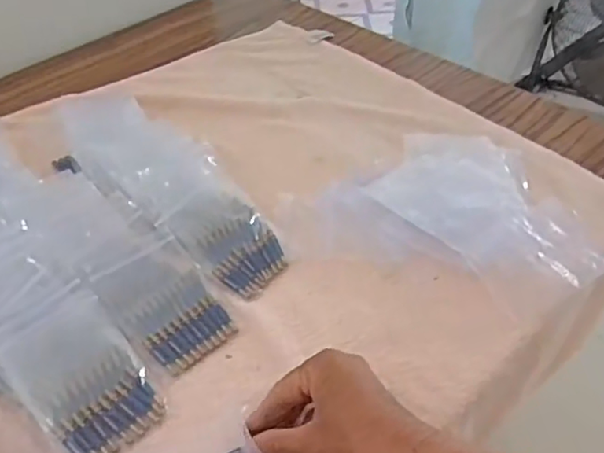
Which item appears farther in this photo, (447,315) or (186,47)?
(186,47)

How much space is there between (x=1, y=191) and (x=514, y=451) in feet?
3.506

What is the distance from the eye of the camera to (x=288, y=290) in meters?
0.510

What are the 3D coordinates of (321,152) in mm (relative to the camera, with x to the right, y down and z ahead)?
(20, -77, 632)

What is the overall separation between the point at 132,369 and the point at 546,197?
38.9 centimetres

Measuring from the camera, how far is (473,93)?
73.0cm

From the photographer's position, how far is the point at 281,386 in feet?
1.279

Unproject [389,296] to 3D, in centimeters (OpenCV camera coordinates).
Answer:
(7.2, 5.7, 49.9)

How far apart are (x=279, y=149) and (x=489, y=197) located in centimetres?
21.5

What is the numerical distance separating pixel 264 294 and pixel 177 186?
13.1 centimetres

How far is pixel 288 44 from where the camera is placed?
32.05 inches

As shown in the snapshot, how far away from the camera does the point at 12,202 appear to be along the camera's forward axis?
0.510 m

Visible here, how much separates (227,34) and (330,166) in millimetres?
352

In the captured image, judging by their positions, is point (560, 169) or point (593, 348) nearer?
point (560, 169)

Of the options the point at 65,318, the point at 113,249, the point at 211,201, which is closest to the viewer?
the point at 65,318

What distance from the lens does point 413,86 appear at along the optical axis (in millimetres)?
716

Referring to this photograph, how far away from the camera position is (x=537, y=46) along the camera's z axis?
6.802 ft

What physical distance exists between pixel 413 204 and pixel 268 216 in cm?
13.3

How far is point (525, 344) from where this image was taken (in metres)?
0.473

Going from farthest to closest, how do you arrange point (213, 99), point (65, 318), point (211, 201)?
1. point (213, 99)
2. point (211, 201)
3. point (65, 318)

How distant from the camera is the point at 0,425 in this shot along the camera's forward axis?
0.427 m

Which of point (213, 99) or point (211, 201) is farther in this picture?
point (213, 99)

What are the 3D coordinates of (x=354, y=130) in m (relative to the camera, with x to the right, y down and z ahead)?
(0.056, -0.102, 0.652)
